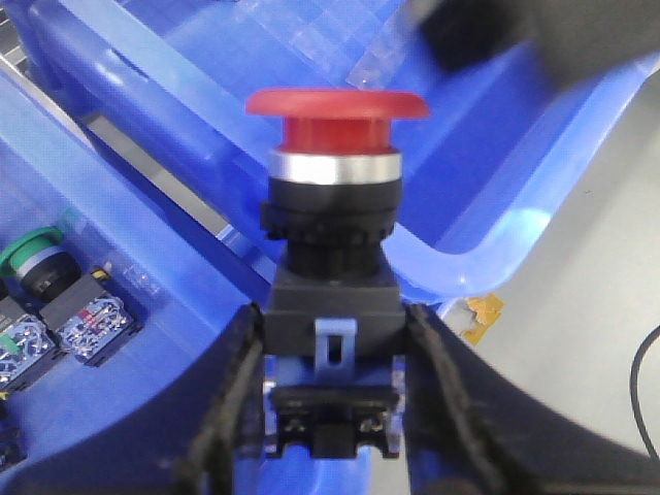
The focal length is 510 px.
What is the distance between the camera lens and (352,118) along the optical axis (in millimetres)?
102

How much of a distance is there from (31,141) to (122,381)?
0.533ft

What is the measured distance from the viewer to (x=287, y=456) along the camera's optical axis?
13.6 cm

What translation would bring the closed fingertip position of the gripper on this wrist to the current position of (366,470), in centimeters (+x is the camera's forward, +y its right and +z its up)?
(3.5, 1.1, -3.9)

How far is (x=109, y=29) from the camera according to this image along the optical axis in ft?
0.665

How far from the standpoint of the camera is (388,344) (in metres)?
0.092

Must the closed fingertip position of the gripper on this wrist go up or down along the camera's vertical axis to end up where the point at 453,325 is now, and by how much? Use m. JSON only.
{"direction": "down", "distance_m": 0.175}

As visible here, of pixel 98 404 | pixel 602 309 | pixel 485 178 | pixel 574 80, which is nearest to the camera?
pixel 574 80

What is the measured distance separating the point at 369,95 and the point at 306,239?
0.032 m

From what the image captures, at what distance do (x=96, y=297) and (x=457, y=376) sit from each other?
0.251 m

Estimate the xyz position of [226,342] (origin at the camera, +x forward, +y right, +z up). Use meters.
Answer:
(0.093, -0.019, -0.021)

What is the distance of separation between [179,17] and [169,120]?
195 mm

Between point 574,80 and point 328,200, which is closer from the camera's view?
point 328,200

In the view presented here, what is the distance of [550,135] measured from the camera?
21.3 centimetres

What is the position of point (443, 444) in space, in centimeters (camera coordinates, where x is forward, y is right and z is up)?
(6.1, 1.3, -2.6)

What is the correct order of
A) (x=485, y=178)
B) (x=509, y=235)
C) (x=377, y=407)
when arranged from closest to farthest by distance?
(x=377, y=407) → (x=509, y=235) → (x=485, y=178)

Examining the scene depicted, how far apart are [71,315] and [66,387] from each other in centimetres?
4.4

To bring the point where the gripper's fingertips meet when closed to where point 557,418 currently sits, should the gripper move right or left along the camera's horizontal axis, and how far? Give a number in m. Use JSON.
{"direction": "right", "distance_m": 0.031}

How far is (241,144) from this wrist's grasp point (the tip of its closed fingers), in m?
0.102

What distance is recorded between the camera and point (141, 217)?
17.8 centimetres

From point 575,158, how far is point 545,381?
3.193 feet

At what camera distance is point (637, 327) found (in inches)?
42.45

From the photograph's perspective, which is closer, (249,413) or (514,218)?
(249,413)

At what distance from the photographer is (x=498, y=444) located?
0.061 m

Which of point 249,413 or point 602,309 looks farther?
point 602,309

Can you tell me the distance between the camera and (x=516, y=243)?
0.596ft

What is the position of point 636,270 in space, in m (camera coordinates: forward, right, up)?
(1.133, 0.676, -0.096)
